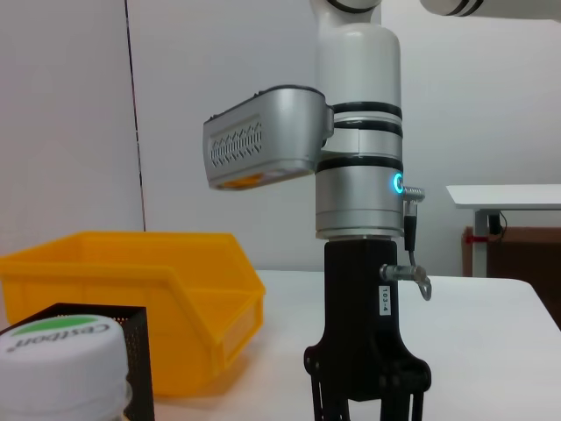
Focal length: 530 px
<question>How far would I have to move to get from the spot at (250, 353) to the trash can at (131, 289) in a straight line in cm? Reply in plain English.</question>
<answer>Somewhere around 16.3 cm.</answer>
<question>How far would I have to move to get from the spot at (542, 109) to the spot at (408, 101) in a straight line in cm? Reply in plain English.</question>
<answer>Somewhere around 56.1 cm.</answer>
<question>How far would I have to move to get from the spot at (86, 175) to the spot at (496, 234) in a straight line in cm? Reply in plain English.</question>
<answer>Somewhere around 166.6 cm.</answer>
<question>How far would I have to move to get from the spot at (250, 364) to the spot at (110, 363) in a straight line in cm? Reply in plain English.</question>
<answer>Somewhere around 40.7 cm.</answer>
